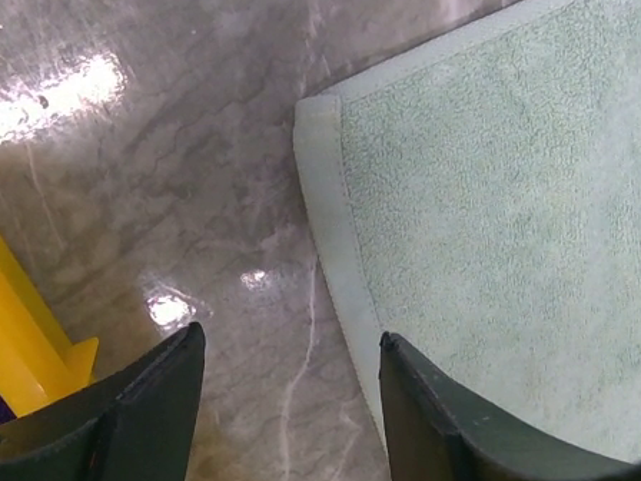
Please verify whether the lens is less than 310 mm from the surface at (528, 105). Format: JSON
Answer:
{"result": true}
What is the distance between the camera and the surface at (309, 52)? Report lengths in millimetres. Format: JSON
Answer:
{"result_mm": 178}
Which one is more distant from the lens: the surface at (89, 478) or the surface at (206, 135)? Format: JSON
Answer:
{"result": "surface at (206, 135)"}
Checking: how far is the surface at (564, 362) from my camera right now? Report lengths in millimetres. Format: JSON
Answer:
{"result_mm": 243}
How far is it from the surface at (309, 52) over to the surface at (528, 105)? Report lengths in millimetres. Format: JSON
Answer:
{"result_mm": 81}
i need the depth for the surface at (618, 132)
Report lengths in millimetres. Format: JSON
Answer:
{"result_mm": 215}
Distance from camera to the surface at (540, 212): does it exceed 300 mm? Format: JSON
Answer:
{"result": false}
